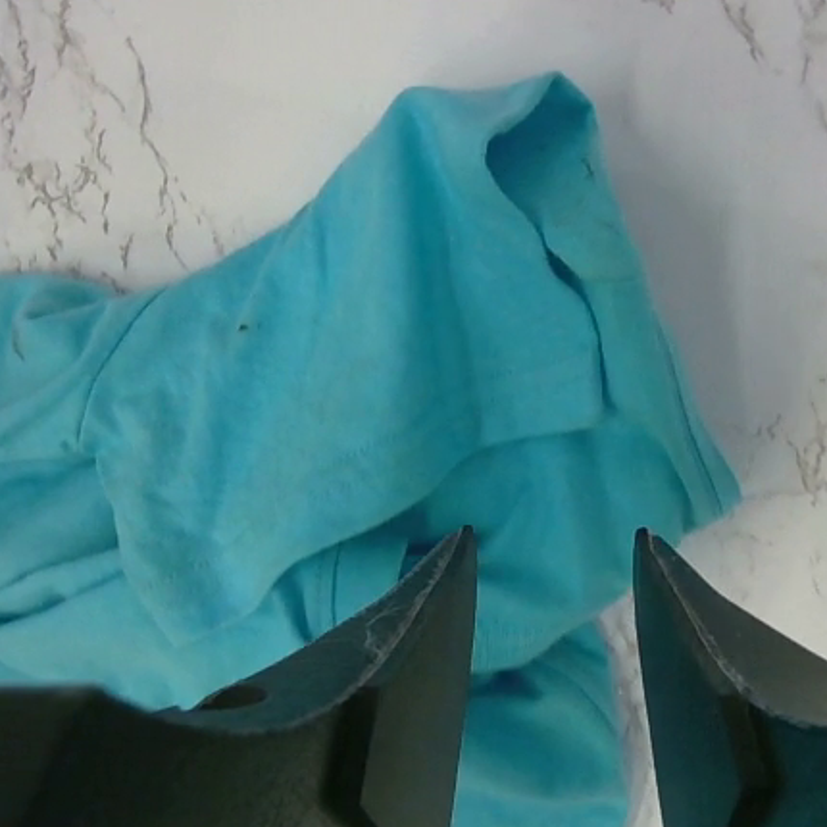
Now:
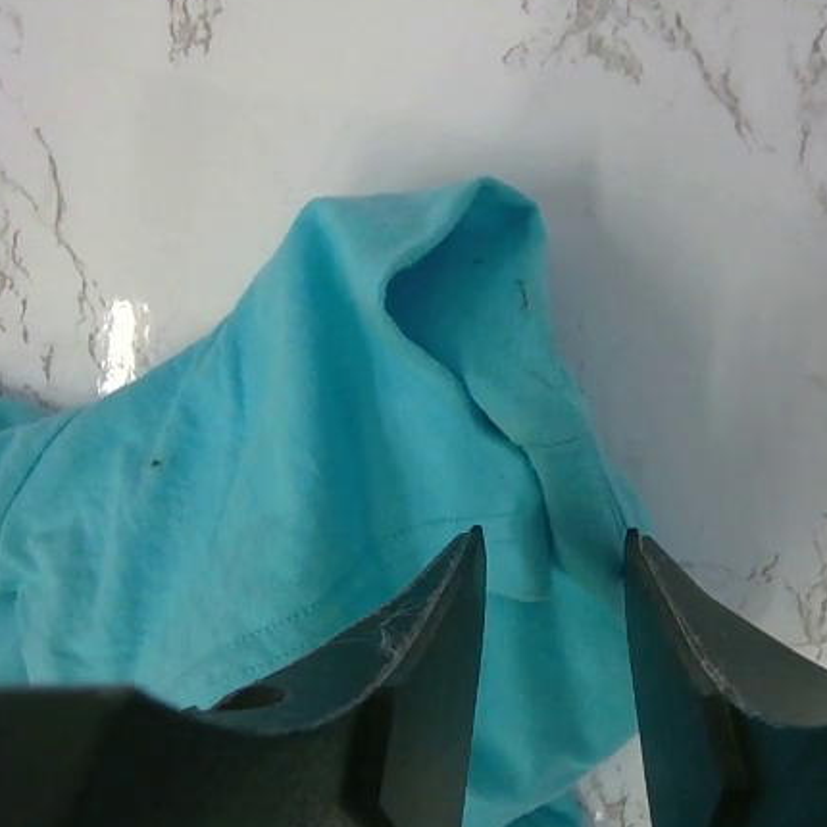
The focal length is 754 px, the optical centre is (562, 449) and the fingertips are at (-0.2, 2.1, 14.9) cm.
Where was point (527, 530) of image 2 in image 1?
[587, 367]
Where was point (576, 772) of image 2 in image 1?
[615, 591]
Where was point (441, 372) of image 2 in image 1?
[523, 225]
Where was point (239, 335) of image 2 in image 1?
[323, 215]
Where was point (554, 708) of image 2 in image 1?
[601, 532]
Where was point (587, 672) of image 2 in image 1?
[626, 503]
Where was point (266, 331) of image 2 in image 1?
[352, 208]
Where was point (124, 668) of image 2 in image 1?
[208, 512]
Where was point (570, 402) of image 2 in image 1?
[630, 246]
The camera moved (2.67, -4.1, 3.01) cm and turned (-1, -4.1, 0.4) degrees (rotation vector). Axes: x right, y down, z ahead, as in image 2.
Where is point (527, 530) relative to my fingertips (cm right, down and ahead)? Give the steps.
In image 1: (587, 367)
Lens distortion: small
Without the rotation = (587, 367) rotated by (1, 4.1, -0.4) degrees = (641, 353)
Disparity in y = 353 − 530 = -177 px
Pixels from centre = 353 − 449 = -96 px
Depth = (focal length × move down − pixels from centre × move ahead) / disparity = (754 × (-4.1) − (-96) × 3.01) / (-177) = (-3091.4 − (-288.96)) / (-177) = -2802.44 / (-177) = 15.8 cm
Right of the camera = (x − centre x) × depth / focal length = (527 − 562) × 15.8 / 754 = -0.7 cm
Down from the camera = (y − centre y) × depth / focal length = (530 − 449) × 15.8 / 754 = 1.7 cm
Offset = (right, down, depth) − fingertips = (-0.7, 1.7, 15.8) − (-0.2, 2.1, 14.9) = (-0.5, -0.4, 0.9) cm
Would the fingertips close on that exact spot? maybe
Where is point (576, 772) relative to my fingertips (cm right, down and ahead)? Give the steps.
In image 1: (615, 591)
Lens distortion: small
Without the rotation = (615, 591) rotated by (1, 4.1, -0.4) degrees = (670, 578)
Disparity in y = 578 − 772 = -194 px
Pixels from centre = 578 − 449 = 129 px
Depth = (focal length × move down − pixels from centre × move ahead) / disparity = (754 × (-4.1) − 129 × 3.01) / (-194) = (-3091.4 − 388.29) / (-194) = -3479.69 / (-194) = 17.9 cm
Right of the camera = (x − centre x) × depth / focal length = (576 − 562) × 17.9 / 754 = 0.3 cm
Down from the camera = (y − centre y) × depth / focal length = (772 − 449) × 17.9 / 754 = 7.7 cm
Offset = (right, down, depth) − fingertips = (0.3, 7.7, 17.9) − (-0.2, 2.1, 14.9) = (0.5, 5.6, 3.0) cm
Would the fingertips close on that exact spot? no
